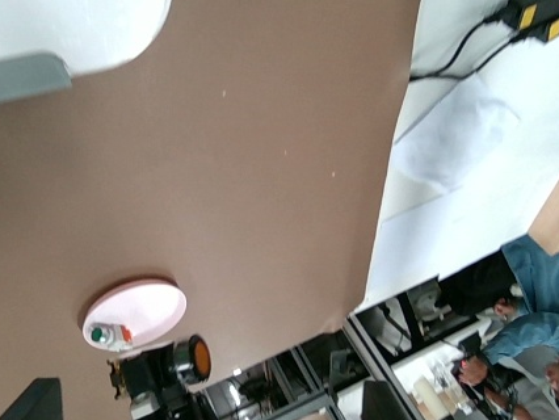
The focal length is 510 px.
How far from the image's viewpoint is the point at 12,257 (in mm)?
657

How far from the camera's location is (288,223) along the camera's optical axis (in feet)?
2.968

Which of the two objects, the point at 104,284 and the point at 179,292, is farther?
the point at 179,292

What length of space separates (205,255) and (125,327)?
7.74 inches

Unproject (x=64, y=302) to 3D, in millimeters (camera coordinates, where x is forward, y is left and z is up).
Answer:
(773, 336, -145)

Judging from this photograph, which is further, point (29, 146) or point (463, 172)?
point (463, 172)

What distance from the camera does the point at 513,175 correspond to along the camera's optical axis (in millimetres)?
1204

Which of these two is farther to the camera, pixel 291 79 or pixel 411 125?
pixel 411 125

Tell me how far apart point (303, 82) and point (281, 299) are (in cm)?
54.9

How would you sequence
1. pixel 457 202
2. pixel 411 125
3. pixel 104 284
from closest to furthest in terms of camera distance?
pixel 104 284
pixel 411 125
pixel 457 202

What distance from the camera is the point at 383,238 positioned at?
44.07 inches

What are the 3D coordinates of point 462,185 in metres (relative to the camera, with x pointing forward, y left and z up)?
(1.122, -0.392, 0.052)

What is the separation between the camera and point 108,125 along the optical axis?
58.7 cm

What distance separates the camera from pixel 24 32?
0.322 meters

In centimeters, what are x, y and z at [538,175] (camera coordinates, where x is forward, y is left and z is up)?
(127.0, -62.5, 8.4)

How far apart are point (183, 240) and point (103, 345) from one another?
0.247 meters

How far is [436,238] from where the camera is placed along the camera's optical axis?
4.096 feet

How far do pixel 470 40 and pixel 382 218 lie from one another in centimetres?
39.0

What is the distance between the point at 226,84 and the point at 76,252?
0.322 meters

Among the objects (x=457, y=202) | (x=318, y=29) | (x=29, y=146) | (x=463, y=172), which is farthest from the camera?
(x=457, y=202)

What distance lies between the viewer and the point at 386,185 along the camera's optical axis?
0.977 meters

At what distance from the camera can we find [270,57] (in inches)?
24.89

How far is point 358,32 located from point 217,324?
2.103 feet
